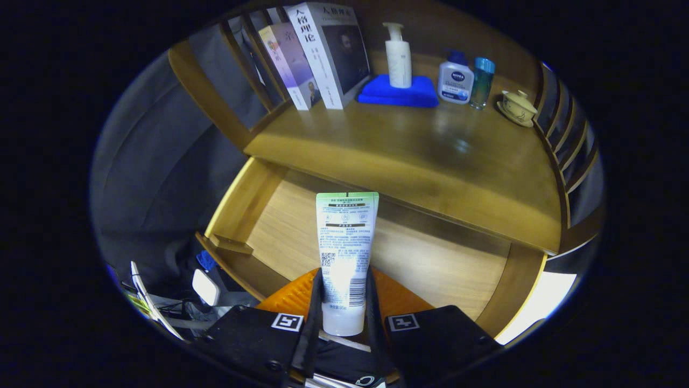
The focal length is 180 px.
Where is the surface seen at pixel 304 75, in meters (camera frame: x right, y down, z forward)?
(-0.076, -0.246, 0.218)

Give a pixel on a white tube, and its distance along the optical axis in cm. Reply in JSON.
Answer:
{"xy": [345, 253], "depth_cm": 11.3}

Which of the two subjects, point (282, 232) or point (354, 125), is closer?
point (354, 125)

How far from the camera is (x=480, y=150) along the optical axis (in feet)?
0.599

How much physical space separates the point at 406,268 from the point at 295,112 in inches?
14.62

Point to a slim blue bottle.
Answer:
(482, 82)

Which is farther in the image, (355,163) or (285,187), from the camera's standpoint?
(285,187)

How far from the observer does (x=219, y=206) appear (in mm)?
244

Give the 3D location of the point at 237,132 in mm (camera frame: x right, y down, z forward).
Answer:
(-190, -135, 235)

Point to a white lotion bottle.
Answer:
[455,81]

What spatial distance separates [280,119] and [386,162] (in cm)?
23.6

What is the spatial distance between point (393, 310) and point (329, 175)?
173mm

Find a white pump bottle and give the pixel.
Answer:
[398,56]

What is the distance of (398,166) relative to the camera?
193 millimetres

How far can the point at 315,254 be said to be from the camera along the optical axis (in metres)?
0.287

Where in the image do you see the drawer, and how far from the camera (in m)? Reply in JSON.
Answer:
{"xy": [237, 210], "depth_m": 0.276}

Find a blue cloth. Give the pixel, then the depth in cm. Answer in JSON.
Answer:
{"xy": [398, 92], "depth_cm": 23.4}

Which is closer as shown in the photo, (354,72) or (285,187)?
(354,72)

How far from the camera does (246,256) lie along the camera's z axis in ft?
0.915

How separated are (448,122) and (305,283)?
293mm

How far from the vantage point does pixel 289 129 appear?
0.267m

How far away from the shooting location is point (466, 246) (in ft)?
0.773

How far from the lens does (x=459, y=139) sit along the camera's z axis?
19.7 centimetres
